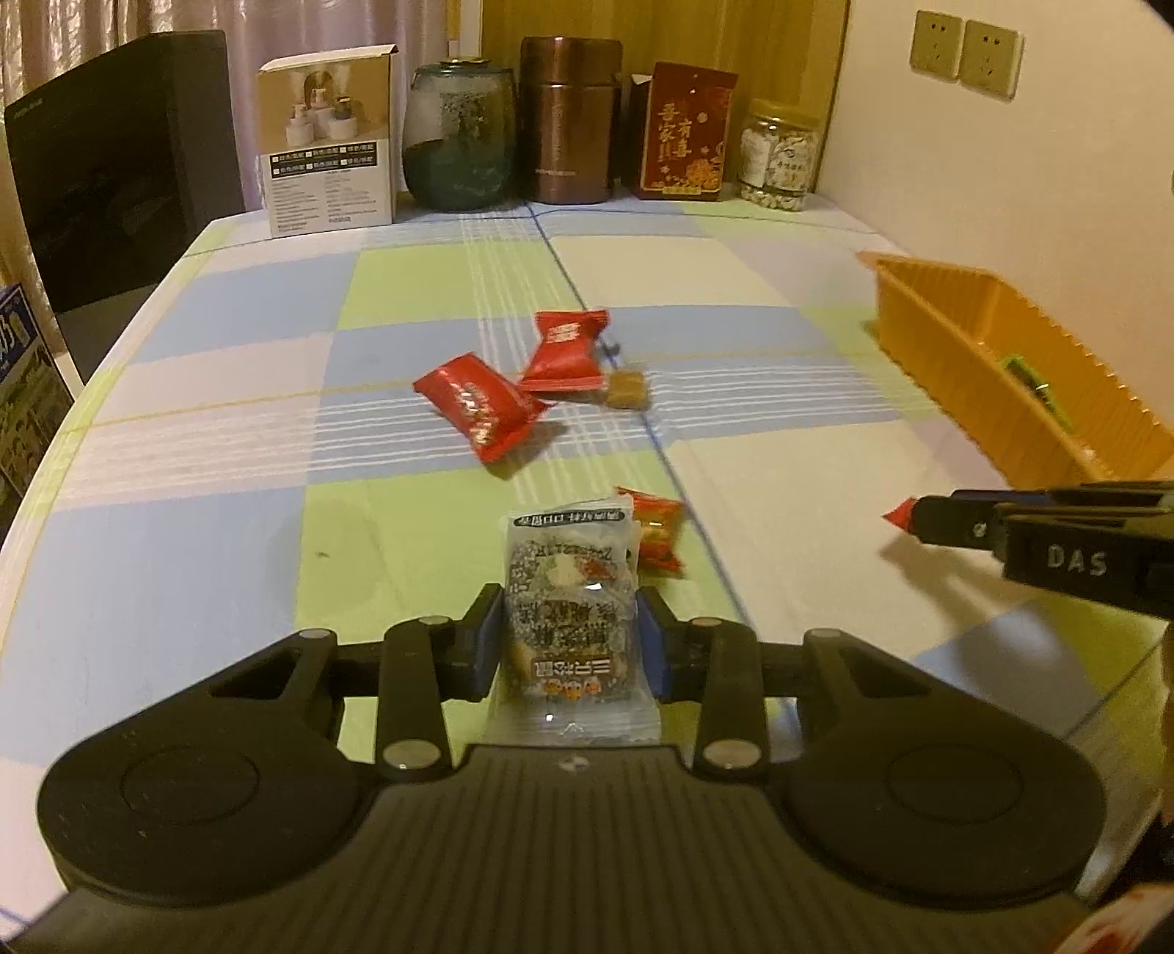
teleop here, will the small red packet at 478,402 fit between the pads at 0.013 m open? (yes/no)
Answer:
no
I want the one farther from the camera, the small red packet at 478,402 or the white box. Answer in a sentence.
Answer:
The farther one is the white box.
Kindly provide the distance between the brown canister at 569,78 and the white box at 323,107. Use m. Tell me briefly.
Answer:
Close to 0.24 m.
